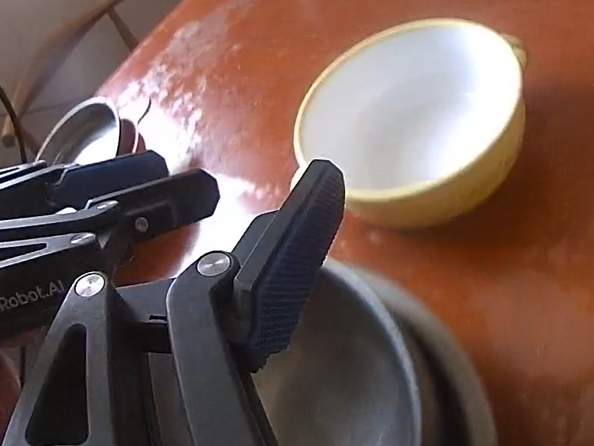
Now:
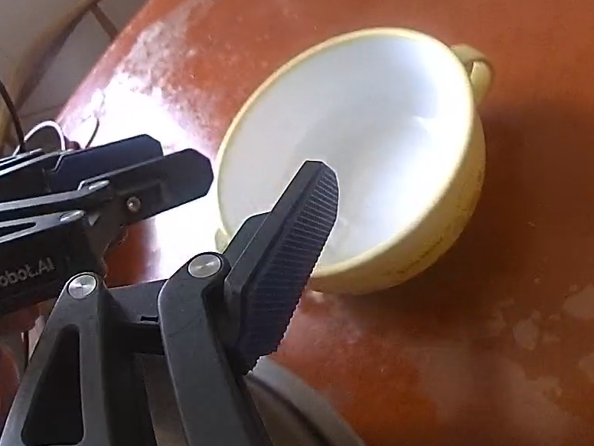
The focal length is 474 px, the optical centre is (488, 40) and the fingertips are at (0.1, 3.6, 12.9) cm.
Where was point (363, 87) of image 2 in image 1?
[421, 68]
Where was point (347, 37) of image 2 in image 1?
[408, 27]
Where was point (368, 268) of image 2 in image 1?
[418, 210]
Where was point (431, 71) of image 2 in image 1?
[481, 53]
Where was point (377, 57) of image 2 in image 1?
[434, 43]
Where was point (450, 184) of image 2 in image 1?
[496, 140]
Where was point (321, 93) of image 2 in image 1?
[384, 72]
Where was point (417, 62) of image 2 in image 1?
[469, 46]
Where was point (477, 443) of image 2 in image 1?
[516, 355]
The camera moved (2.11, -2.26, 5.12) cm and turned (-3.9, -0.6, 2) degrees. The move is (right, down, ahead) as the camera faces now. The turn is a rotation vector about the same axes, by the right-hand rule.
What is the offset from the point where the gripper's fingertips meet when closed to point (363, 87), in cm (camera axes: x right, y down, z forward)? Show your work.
Same point in image 1: (421, 68)
Lens distortion: small
Without the rotation = (421, 68) rotated by (3.9, 0.6, -2) degrees = (427, 38)
Parallax in x = 427 − 363 = 64 px
Pixels from centre = 427 − 488 = -61 px
Depth = (focal length × move right − pixels from centre × move ahead) / parallax = (474 × 2.11 − (-61) × 5.12) / 64 = (1000.14 − (-312.32)) / 64 = 1312.46 / 64 = 20.5 cm
Right of the camera ≈ -5.6 cm
Down from the camera ≈ 2.1 cm
From the fingertips = (right, down, depth) − fingertips = (-5.6, 2.1, 20.5) − (0.1, 3.6, 12.9) = (-5.7, -1.5, 7.6) cm
Between the fingers? no
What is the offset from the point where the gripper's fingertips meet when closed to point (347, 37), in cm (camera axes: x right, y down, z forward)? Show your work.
Same point in image 1: (408, 27)
Lens distortion: small
Without the rotation = (408, 27) rotated by (3.9, 0.6, -2) degrees = (412, -3)
Parallax in x = 412 − 347 = 65 px
Pixels from centre = 412 − 488 = -76 px
Depth = (focal length × move right − pixels from centre × move ahead) / parallax = (474 × 2.11 − (-76) × 5.12) / 65 = (1000.14 − (-389.12)) / 65 = 1389.26 / 65 = 21.4 cm
Right of the camera ≈ -6.6 cm
Down from the camera ≈ -0.1 cm
From the fingertips = (right, down, depth) − fingertips = (-6.6, -0.1, 21.4) − (0.1, 3.6, 12.9) = (-6.7, -3.7, 8.5) cm
Between the fingers? no
